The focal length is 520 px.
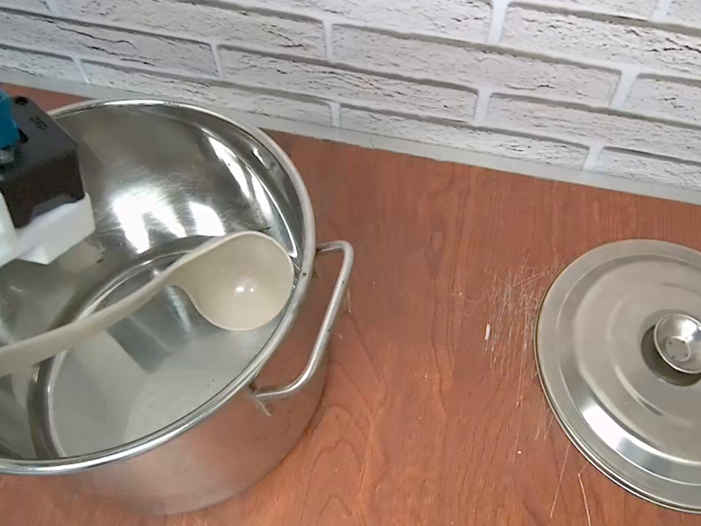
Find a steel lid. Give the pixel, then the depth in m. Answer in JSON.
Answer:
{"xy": [676, 375], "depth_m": 0.434}

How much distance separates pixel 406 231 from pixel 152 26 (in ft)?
1.075

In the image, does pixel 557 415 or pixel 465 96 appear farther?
pixel 465 96

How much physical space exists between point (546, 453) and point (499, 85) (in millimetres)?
367

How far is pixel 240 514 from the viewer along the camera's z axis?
0.420 metres

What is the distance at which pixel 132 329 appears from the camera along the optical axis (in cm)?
51.0

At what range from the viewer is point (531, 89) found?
1.877 feet

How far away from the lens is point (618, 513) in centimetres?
39.5

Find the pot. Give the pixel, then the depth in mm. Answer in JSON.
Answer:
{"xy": [208, 468], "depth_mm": 343}

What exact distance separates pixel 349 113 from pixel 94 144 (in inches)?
11.14

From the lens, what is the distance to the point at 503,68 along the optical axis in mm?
564

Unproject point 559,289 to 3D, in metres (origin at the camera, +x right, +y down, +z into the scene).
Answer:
(0.212, 0.025, 0.507)

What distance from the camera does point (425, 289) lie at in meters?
0.527

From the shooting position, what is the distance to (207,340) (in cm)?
49.9

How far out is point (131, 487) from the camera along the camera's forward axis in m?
0.328

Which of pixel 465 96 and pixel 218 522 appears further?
pixel 465 96

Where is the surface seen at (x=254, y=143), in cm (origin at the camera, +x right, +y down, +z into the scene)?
(-6.9, -8.1, 42.2)

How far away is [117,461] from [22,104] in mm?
162

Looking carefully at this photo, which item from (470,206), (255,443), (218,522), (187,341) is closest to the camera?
(255,443)
